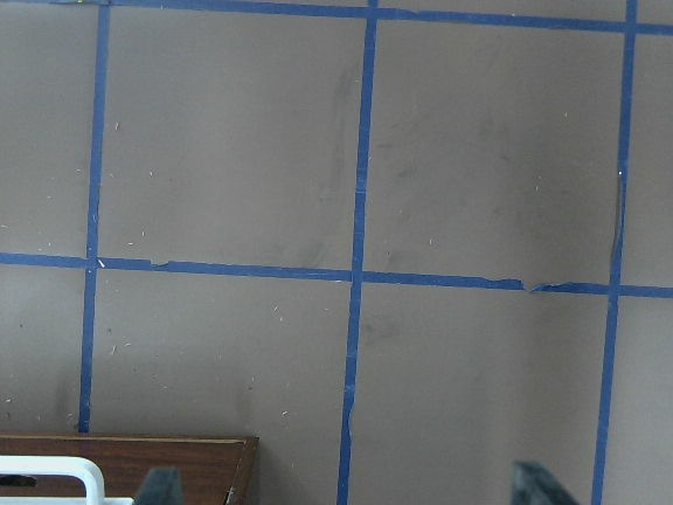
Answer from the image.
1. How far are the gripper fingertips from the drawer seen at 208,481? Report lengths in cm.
28.2 cm
